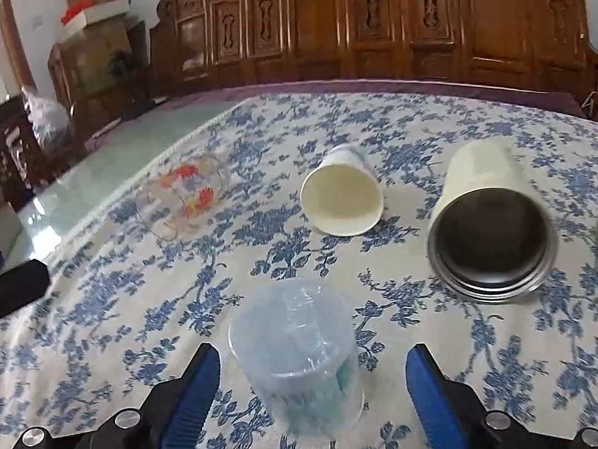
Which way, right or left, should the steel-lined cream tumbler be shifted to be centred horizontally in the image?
left
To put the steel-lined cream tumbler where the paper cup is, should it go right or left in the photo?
left
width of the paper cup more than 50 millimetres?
Yes
